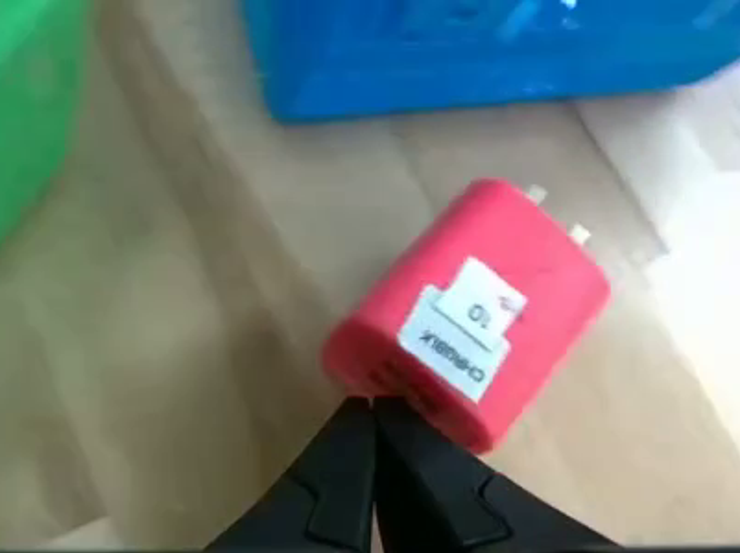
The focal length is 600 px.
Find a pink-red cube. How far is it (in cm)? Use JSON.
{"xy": [469, 336], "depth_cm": 9.8}
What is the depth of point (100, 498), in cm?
11.0
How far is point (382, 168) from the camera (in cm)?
14.4
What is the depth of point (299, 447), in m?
0.120
